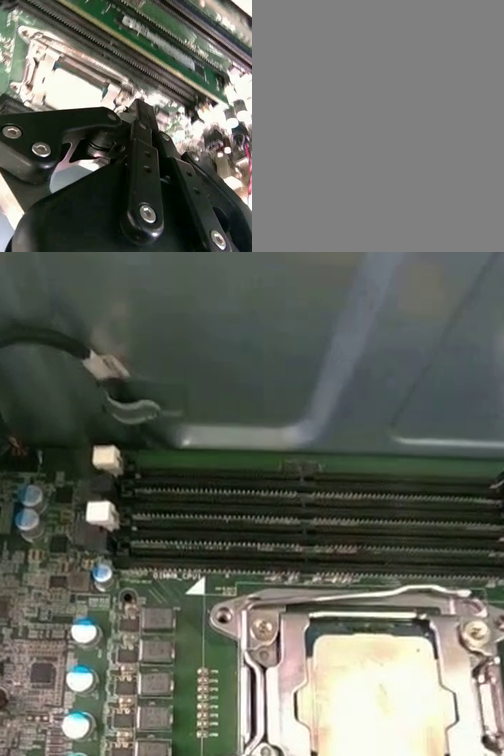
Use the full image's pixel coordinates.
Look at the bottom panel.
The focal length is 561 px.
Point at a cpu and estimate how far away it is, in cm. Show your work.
Pixel: (373, 707)
Endpoints: (297, 706), (454, 706)
Span in the image = 454 − 297 = 157 px
Physical span ≈ 4.9 cm
Distance from the camera = focal length × physical span / span in the image = 561 × 4.9 / 157 = 17.5 cm
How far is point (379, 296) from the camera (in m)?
0.14
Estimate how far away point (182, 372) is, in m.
0.17
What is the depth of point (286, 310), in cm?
14.7
